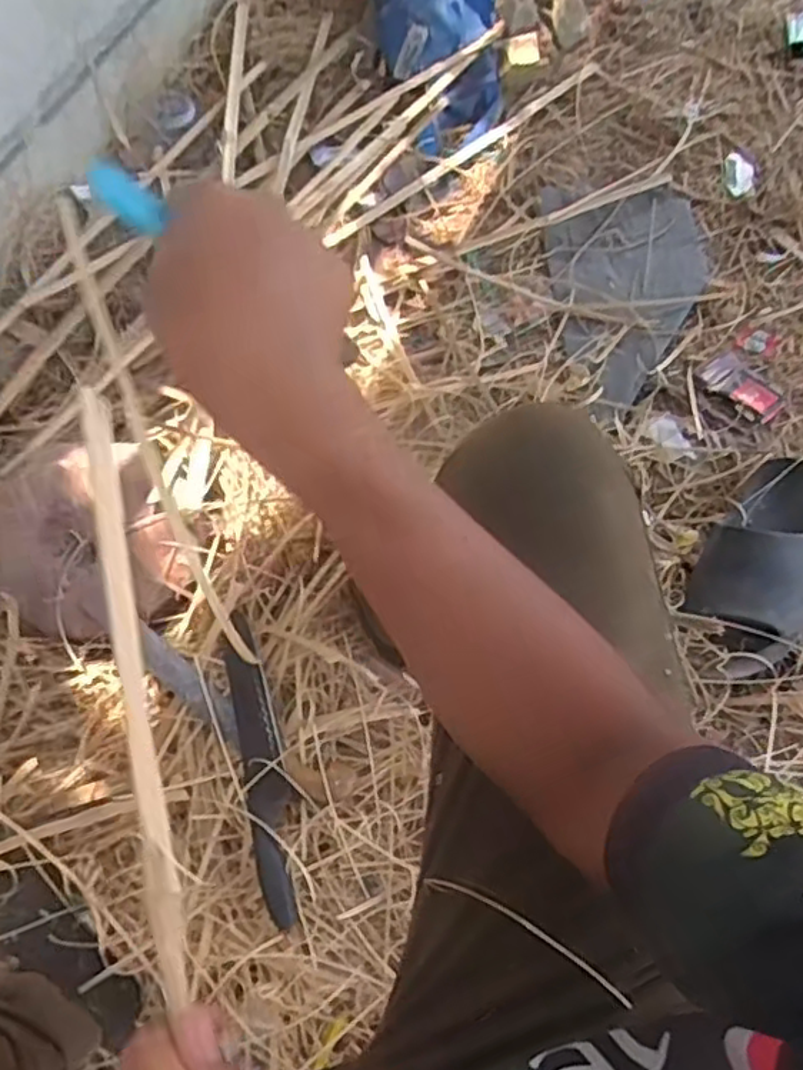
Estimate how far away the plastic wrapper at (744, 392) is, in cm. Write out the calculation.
Opposite edges: (708, 362), (772, 419)
Real size ≈ 10.5 cm
Apparent size = √((772 - 708)² + (419 - 362)²) = 86 px
Focal length ≈ 800 px
Depth = focal length · real size / apparent size = 800 · 10.5 / 86 = 97.7 cm
